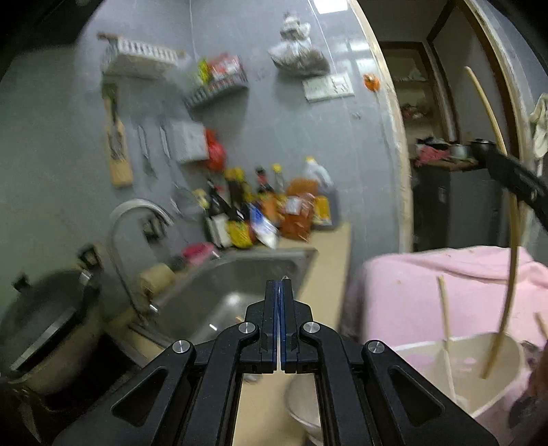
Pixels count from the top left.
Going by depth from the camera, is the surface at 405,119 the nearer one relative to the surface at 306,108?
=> nope
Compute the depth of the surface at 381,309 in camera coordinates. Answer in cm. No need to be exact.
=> Somewhere near 30cm.
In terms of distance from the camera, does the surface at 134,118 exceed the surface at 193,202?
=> nope
